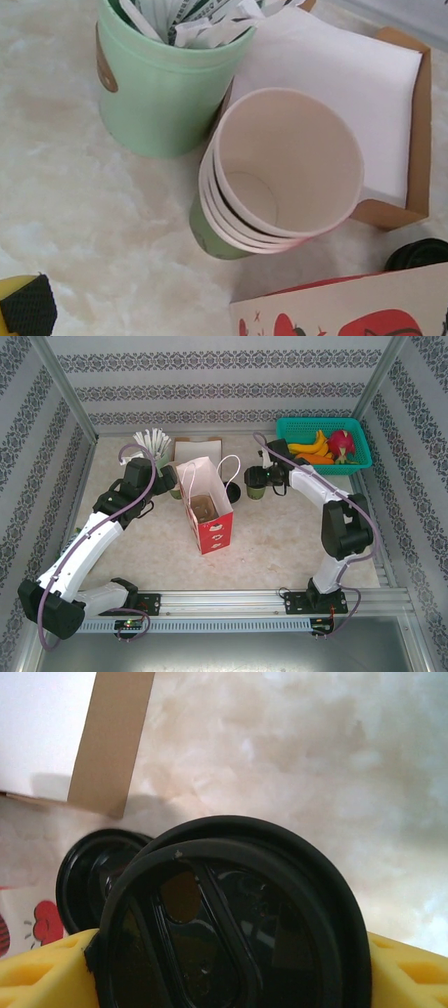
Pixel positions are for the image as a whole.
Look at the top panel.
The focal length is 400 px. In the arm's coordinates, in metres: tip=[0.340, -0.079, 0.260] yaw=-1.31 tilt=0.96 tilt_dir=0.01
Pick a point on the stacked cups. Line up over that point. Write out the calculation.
Stacked cups: at (280, 169)
Going straight down, the gripper lands at: (139, 332)
Error right in the picture ≈ 0.081 m
Error up in the picture ≈ 0.112 m
Picture right, in the arm's axes = (cos(yaw), sin(yaw)) = (cos(-1.31), sin(-1.31)) = (0.258, -0.966)
Picture up, in the arm's axes = (-sin(yaw), cos(yaw)) = (0.966, 0.258)
Move = error right · picture right + error up · picture up = 0.081 · (0.258, -0.966) + 0.112 · (0.966, 0.258) = (0.129, -0.049) m
Goal = tip + move = (0.340, -0.079) + (0.129, -0.049) = (0.469, -0.128) m
Length of the move = √(0.129² + (-0.049)²) = 0.138 m
Lined up before moving (within 0.02 m)? 0.138 ≥ 0.02, so no
